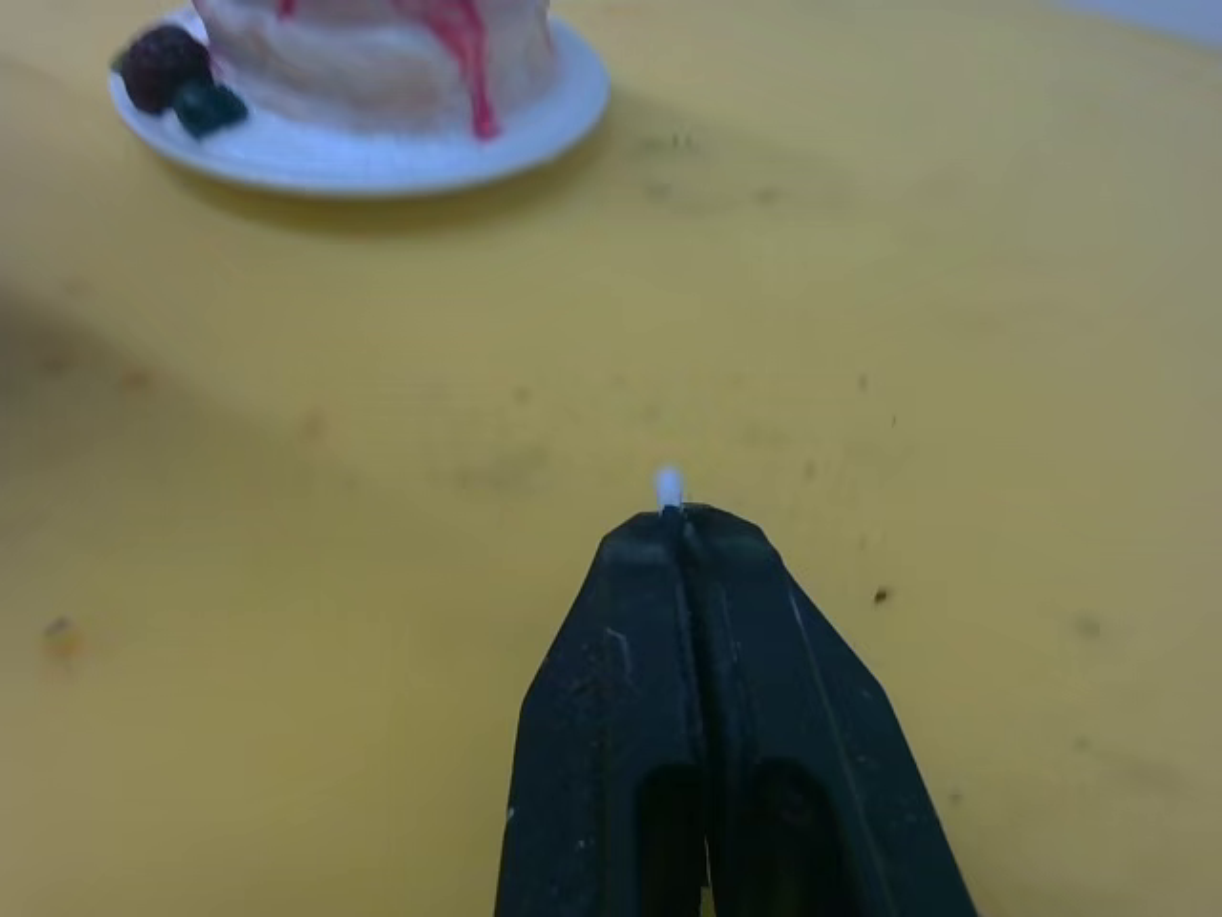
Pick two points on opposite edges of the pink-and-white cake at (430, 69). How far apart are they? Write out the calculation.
True size ≈ 7.8 cm
Edge pixels: (220, 69), (554, 69)
Apparent size = 554 - 220 = 334 px
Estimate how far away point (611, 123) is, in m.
0.208
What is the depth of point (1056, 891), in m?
0.088
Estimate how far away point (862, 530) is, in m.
0.121
